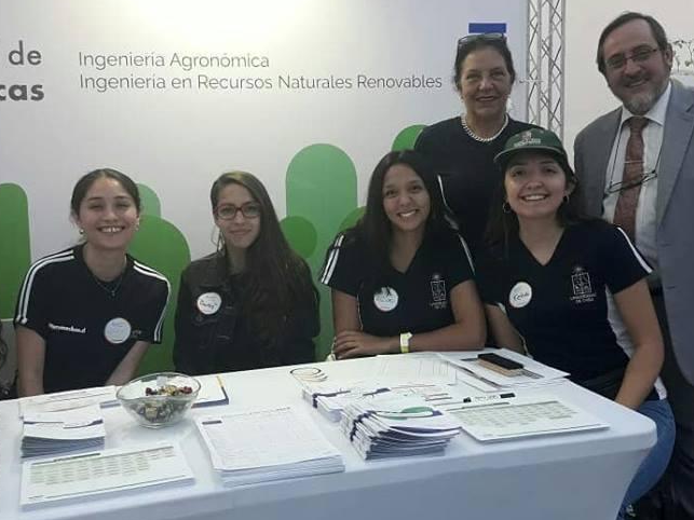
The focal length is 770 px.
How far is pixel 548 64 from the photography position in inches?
119

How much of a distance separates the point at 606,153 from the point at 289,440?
135 cm

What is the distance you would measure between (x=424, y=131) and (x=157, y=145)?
96 centimetres

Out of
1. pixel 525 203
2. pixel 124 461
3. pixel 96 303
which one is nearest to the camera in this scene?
pixel 124 461

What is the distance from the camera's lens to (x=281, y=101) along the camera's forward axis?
9.24 feet

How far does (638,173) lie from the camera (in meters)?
2.18

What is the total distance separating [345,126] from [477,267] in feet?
3.15

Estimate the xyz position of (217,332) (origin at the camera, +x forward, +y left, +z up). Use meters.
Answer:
(2.51, 0.42, -0.24)

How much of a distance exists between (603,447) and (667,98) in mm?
1156

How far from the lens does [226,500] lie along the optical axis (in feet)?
4.09

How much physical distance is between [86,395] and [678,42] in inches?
191

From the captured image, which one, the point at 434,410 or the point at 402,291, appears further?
the point at 402,291

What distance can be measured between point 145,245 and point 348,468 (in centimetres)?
167

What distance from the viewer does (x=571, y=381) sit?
188 cm

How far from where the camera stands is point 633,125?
2212 millimetres

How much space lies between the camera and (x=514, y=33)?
3002 mm

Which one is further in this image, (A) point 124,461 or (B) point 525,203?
(B) point 525,203

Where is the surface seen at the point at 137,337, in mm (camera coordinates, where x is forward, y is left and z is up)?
(2377, 650, -239)

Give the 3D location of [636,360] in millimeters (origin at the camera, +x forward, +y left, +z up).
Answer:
(1890, -701, -244)

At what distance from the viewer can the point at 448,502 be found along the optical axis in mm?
1397

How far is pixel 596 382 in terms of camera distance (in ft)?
6.36

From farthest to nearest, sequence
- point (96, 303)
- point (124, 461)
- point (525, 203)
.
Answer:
point (96, 303)
point (525, 203)
point (124, 461)

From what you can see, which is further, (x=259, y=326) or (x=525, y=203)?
(x=259, y=326)
